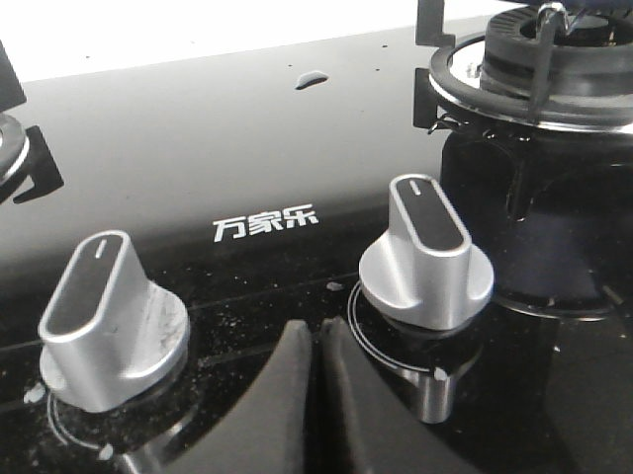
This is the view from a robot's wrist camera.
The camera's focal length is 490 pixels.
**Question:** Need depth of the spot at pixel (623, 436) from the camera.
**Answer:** 5.1 inches.

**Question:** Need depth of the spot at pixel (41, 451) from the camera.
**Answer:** 5.5 inches.

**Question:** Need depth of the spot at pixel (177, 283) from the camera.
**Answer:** 7.6 inches.

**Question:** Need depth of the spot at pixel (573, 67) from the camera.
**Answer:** 10.4 inches.

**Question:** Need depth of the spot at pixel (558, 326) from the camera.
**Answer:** 6.3 inches.

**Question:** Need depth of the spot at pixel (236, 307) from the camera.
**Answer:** 7.1 inches.

